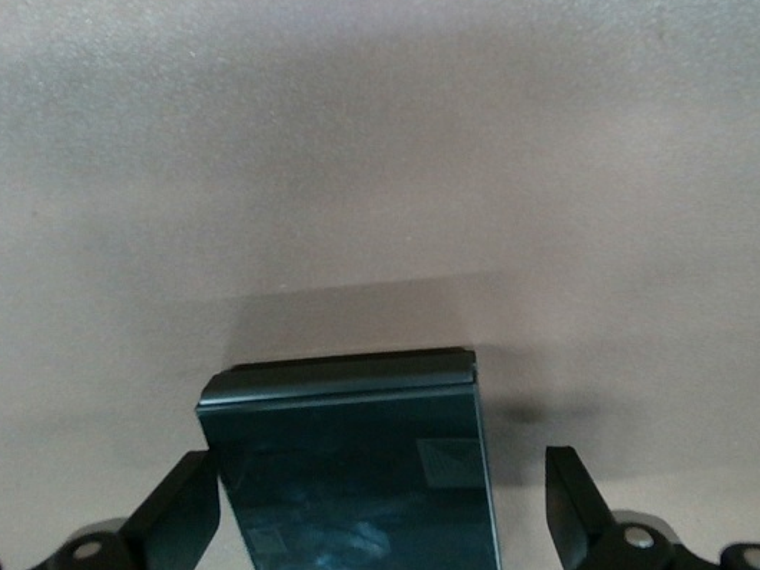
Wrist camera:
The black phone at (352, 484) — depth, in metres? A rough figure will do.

0.14 meters

